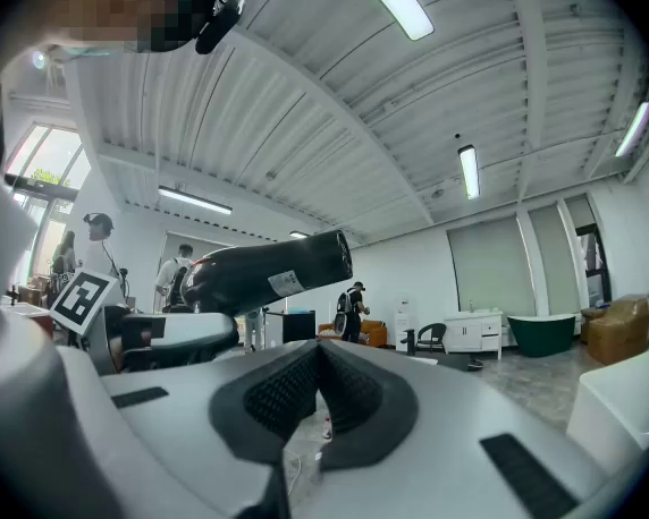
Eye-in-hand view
please estimate depth for pixel (433,260)
Report lengths in m.
Answer: 3.41
Guess how far pixel (220,263) is from the lens. Report lengths in m.
Answer: 0.18
depth from camera for pixel (275,308)
Report lengths in m.
Answer: 4.86
Work out how far pixel (295,166) is from the camera's viewpoint. Report lengths in m.
Answer: 2.10
